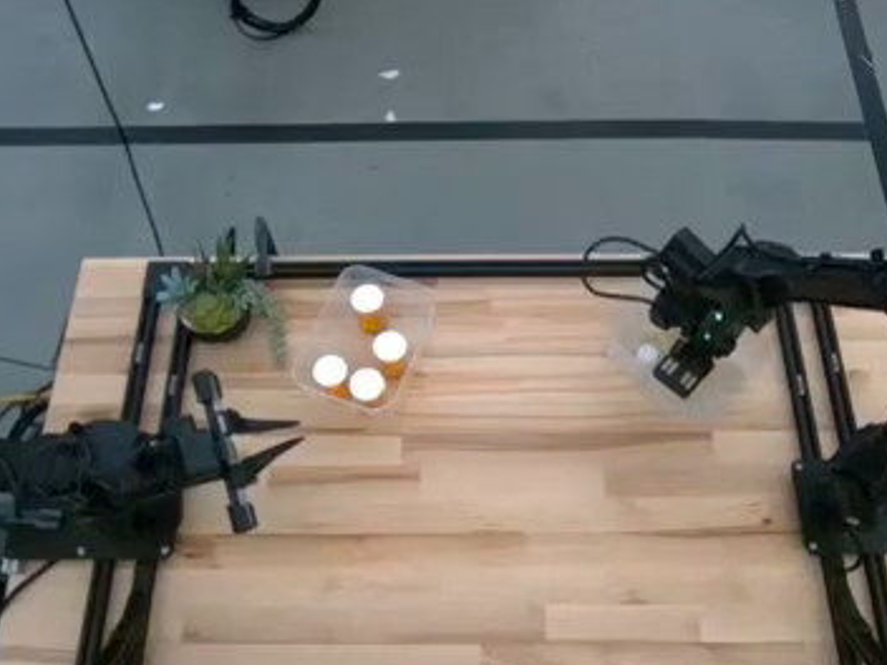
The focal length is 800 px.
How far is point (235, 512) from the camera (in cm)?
85.3
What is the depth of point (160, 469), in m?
0.85
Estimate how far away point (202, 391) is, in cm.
86.5
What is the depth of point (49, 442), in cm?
86.3
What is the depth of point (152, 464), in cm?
85.2
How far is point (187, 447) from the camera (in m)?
0.81
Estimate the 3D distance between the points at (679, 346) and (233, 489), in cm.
59.2
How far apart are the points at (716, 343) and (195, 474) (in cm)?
63.6
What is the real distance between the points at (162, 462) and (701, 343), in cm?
66.1
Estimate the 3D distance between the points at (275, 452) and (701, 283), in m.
0.52
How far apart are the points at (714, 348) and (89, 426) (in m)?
0.73
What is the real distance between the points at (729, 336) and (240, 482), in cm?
60.2
